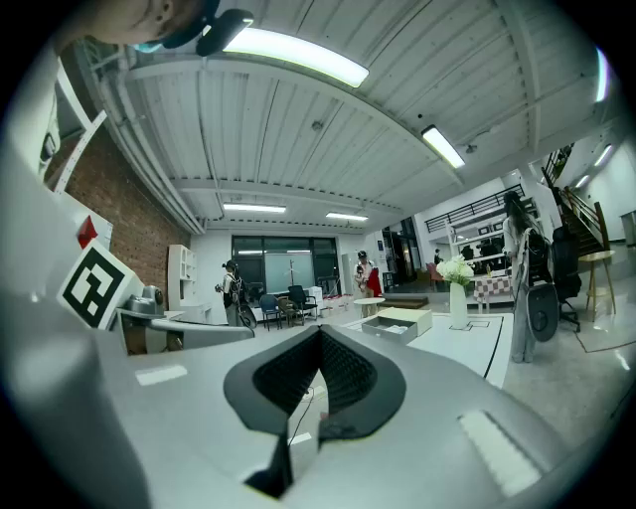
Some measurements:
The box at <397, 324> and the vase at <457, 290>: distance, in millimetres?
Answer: 313 mm
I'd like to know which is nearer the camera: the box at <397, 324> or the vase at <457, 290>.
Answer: the vase
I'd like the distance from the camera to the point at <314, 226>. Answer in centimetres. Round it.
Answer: 490 cm
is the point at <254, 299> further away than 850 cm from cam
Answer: no
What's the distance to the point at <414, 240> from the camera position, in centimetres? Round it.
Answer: 510 cm
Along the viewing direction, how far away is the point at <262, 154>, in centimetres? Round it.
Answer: 184 cm
